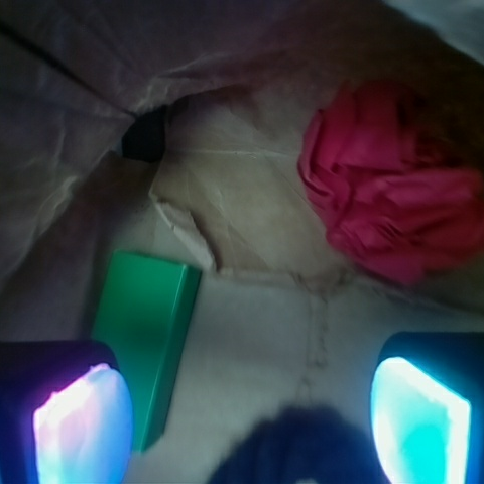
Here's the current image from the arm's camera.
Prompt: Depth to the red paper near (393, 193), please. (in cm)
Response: 8.8 centimeters.

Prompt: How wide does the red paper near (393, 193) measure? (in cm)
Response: 5.8 centimeters.

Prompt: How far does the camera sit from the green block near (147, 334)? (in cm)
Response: 11.0 centimeters.

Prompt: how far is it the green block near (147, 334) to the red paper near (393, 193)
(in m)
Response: 0.087 meters.

